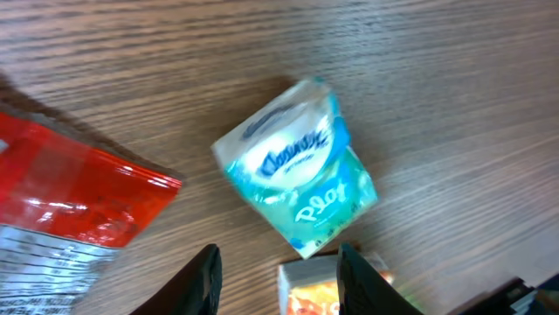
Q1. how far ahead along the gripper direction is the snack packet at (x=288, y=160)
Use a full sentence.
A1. The remaining forward travel before the fingers are even with the snack packet at (x=288, y=160) is 0.8 in.

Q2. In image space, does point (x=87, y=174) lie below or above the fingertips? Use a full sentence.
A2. Point (x=87, y=174) appears above the fingertips in the image.

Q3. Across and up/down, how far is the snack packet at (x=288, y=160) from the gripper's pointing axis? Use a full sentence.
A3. To center the snack packet at (x=288, y=160) on the tool axis, the gripper moves 0.2 in right and 1.1 in up.

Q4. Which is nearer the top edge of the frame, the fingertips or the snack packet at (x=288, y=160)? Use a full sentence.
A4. The snack packet at (x=288, y=160) is nearer the top of the frame than the fingertips.

